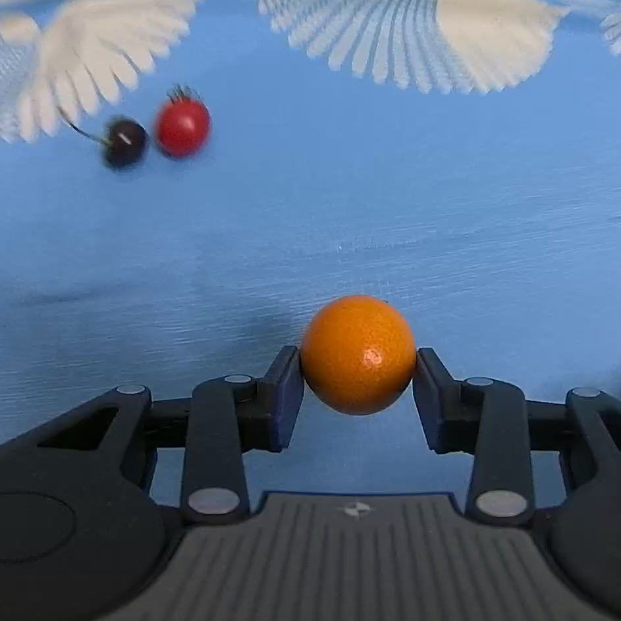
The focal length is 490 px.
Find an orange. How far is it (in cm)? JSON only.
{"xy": [357, 346], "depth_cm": 13.3}
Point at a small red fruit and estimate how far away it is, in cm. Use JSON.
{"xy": [182, 128], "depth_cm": 24.6}
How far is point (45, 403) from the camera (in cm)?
18.5
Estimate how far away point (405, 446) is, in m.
0.206
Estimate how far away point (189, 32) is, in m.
0.297
